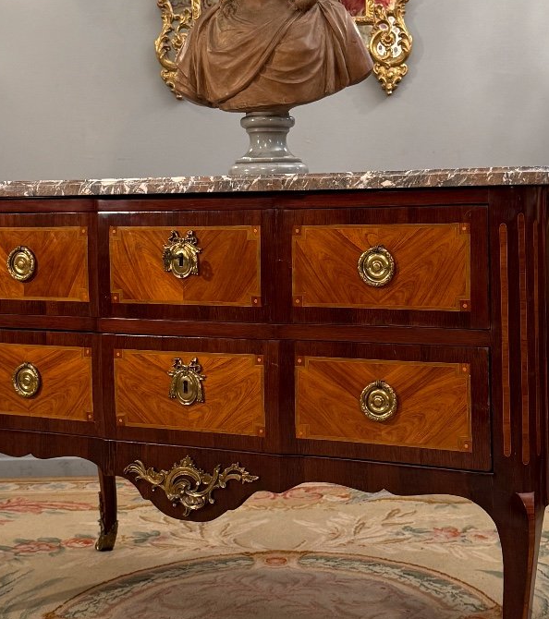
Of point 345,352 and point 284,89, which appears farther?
point 284,89

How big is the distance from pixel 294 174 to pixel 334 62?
16.2 inches

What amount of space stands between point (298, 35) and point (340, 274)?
0.72 m

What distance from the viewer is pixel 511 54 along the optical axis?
414cm

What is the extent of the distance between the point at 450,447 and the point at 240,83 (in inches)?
41.6

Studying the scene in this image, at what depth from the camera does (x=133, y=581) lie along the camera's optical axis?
10.3ft

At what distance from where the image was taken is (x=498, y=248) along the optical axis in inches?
83.1

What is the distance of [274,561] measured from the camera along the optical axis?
331 centimetres

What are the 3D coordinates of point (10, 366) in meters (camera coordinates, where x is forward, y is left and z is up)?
(2.70, 0.62, -0.13)

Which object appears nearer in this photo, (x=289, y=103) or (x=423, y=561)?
(x=289, y=103)

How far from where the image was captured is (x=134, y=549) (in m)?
3.47

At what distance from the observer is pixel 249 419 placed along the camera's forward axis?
94.3 inches

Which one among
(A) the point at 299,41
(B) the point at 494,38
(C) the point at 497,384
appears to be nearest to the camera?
(C) the point at 497,384

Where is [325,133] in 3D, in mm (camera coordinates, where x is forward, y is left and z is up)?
(4203, -189, 648)

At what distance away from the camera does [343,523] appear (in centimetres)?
371

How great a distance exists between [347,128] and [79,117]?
1.00m

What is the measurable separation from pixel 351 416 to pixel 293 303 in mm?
258

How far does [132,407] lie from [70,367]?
19cm

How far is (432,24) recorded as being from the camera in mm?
4126

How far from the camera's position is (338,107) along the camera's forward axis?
13.7 ft

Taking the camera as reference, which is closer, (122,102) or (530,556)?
(530,556)

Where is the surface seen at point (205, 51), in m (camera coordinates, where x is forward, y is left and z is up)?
(2.81, 0.17, 0.64)

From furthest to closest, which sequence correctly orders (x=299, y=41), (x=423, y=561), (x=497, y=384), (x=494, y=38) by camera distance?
1. (x=494, y=38)
2. (x=423, y=561)
3. (x=299, y=41)
4. (x=497, y=384)
